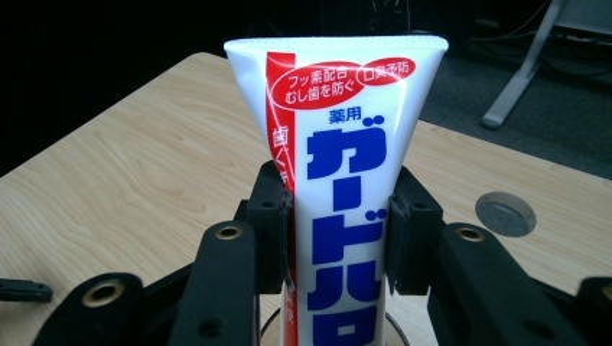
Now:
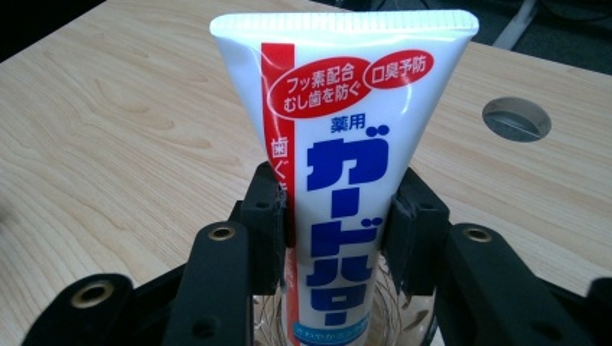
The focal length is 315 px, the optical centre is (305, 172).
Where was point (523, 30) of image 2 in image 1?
[526, 85]
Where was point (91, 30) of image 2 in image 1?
[134, 112]
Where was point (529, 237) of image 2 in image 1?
hidden
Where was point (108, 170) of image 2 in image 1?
[149, 250]
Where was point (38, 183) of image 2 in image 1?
[88, 260]
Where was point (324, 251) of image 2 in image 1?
moved
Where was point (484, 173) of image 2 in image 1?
hidden
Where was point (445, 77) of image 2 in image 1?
moved
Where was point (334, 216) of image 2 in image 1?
moved
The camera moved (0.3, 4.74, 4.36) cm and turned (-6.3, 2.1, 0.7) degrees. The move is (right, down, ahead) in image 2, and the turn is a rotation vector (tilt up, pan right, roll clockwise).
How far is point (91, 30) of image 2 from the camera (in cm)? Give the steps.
In image 1: (134, 112)
Lens distortion: small
Without the rotation = (134, 112) rotated by (6.3, -2.1, -0.7) degrees = (113, 76)
Disparity in y = 76 − 30 = 46 px
Pixels from centre = 76 − 172 = -96 px
Depth = (focal length × move down − pixels from centre × move ahead) / disparity = (315 × 4.74 − (-96) × 4.36) / 46 = (1493.1 − (-418.56)) / 46 = 1911.66 / 46 = 41.6 cm
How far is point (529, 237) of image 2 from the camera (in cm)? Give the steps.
In image 1: hidden, so can't triangulate
Depth by eye ≈ 19.9 cm
